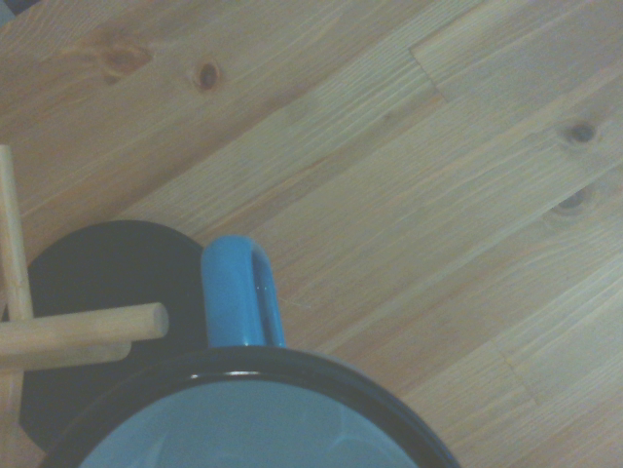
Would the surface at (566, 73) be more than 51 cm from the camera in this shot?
No
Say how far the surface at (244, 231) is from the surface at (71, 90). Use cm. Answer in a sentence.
They're about 15.9 cm apart.
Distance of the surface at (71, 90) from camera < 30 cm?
No
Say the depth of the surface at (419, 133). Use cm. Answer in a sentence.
The surface at (419, 133) sits about 38.9 cm away.
